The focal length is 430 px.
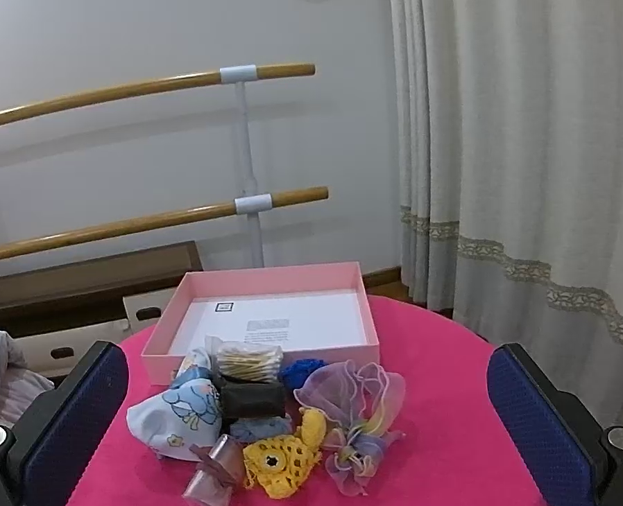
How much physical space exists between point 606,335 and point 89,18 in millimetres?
2074

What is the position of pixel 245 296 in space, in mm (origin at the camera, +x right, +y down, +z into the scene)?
(-109, 73, 711)

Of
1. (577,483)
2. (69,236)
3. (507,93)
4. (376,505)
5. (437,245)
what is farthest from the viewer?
(437,245)

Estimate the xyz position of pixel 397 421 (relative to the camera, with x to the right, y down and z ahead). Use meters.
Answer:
(0.091, 0.179, 0.422)

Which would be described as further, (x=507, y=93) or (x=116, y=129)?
(x=116, y=129)

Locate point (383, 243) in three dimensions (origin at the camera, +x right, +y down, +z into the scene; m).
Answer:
(0.365, -0.046, 2.140)

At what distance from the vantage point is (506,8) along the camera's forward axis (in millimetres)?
1052

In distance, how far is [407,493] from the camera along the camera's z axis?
0.334m

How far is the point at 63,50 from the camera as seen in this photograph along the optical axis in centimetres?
131.2

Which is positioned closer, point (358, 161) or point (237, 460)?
point (237, 460)

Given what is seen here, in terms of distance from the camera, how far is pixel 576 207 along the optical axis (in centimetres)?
102.6

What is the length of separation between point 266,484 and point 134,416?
0.140m

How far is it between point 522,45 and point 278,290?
1.019 meters

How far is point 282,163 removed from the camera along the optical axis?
1.805 metres

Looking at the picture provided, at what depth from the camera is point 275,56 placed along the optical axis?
1.616 m

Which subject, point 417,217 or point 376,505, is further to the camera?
point 417,217

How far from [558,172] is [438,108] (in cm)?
58.1

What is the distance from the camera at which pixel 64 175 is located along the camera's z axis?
151.3 centimetres

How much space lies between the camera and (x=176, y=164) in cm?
165.9

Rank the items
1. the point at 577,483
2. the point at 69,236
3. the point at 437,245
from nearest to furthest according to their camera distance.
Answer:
the point at 577,483
the point at 69,236
the point at 437,245

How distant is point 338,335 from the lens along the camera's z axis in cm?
58.3

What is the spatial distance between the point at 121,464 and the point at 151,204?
4.766 ft

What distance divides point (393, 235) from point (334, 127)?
2.106 feet
